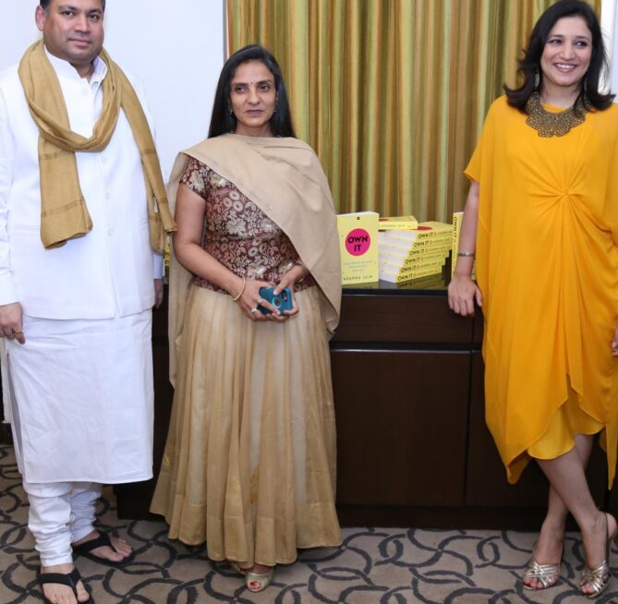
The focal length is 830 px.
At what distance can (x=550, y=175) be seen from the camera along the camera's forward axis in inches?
85.6

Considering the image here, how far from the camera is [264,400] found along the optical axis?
2320mm

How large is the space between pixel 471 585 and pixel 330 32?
6.33 ft

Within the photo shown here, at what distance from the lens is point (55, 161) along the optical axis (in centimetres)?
209

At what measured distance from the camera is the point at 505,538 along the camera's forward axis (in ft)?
8.82

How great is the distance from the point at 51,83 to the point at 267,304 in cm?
79

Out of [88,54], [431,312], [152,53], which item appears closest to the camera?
[88,54]

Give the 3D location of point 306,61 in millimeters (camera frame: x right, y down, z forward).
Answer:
(-10, -871, 2989)

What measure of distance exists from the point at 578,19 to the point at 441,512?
1574mm

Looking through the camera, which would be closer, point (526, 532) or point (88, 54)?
point (88, 54)

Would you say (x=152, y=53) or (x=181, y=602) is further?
(x=152, y=53)

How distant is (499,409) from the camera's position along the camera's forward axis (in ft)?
7.79

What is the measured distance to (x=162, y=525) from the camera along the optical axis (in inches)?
109

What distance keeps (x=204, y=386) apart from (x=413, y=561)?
33.8 inches

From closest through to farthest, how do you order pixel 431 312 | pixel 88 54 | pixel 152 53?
pixel 88 54
pixel 431 312
pixel 152 53

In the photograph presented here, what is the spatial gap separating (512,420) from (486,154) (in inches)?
29.4

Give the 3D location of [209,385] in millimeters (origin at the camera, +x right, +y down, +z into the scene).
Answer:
(-279, 234, 2318)

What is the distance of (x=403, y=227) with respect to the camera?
2.71 m

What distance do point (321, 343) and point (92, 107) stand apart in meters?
0.90

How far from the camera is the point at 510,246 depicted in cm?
225

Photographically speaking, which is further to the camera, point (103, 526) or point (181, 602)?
point (103, 526)

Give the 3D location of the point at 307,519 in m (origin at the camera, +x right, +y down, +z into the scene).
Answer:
(-0.01, 0.64, 2.44)

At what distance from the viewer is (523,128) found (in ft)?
7.26
